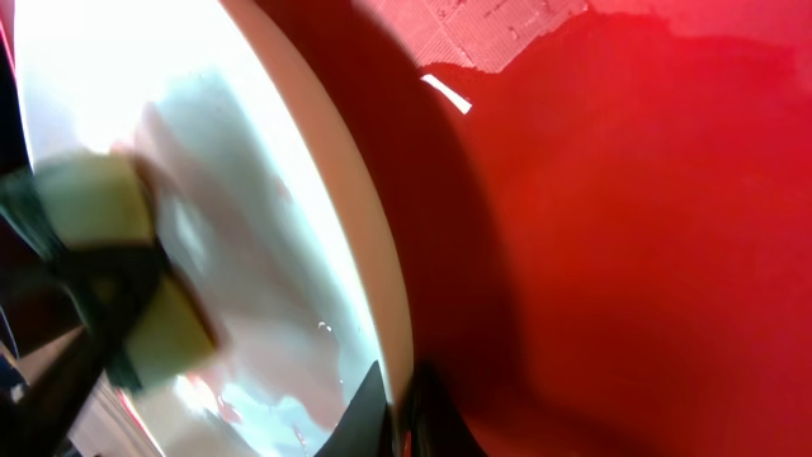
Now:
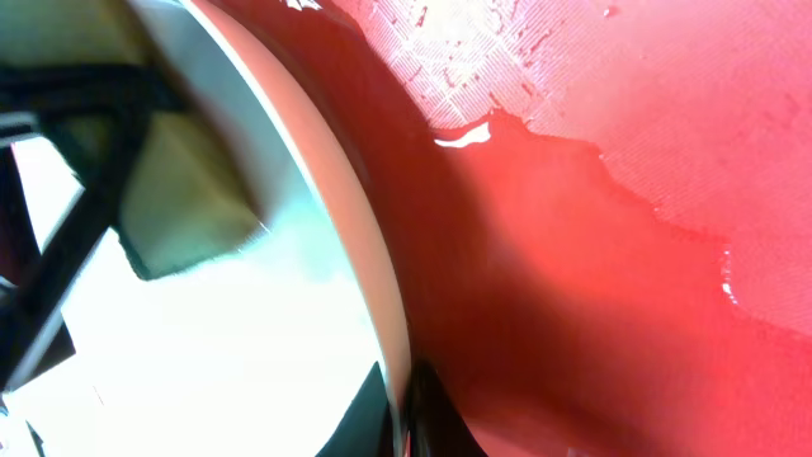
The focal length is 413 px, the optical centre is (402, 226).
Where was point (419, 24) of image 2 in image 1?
out of view
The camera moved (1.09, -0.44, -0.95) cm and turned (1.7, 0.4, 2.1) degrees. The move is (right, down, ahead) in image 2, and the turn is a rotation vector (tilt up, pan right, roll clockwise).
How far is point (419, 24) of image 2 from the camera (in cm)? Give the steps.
Match in image 1: out of view, so can't triangulate
Depth by eye ≈ 7.5 cm
